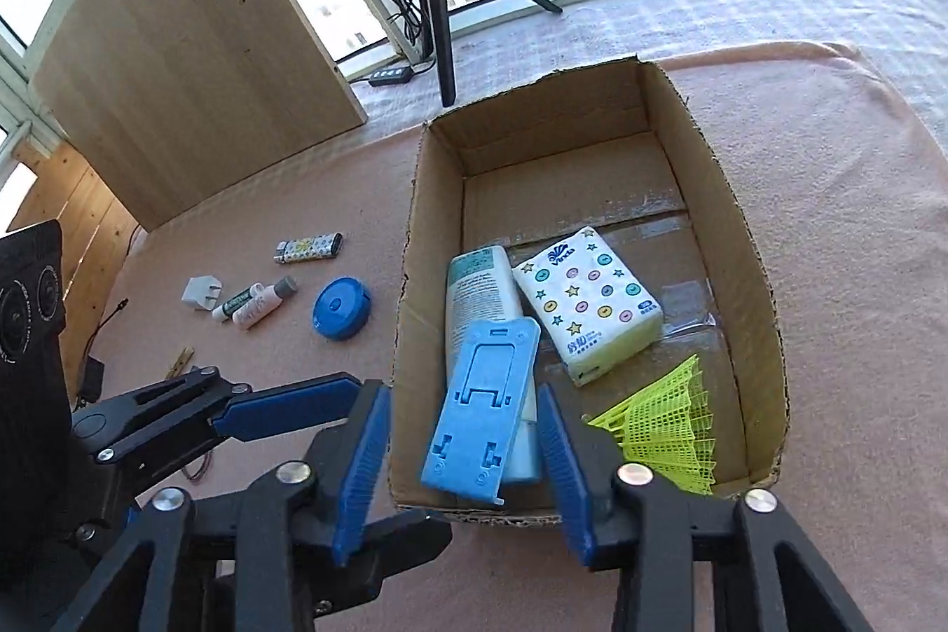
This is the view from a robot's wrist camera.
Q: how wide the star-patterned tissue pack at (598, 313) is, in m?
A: Just about 0.053 m.
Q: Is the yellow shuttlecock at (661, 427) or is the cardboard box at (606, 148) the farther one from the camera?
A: The cardboard box lies farther out.
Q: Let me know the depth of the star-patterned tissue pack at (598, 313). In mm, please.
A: About 203 mm.
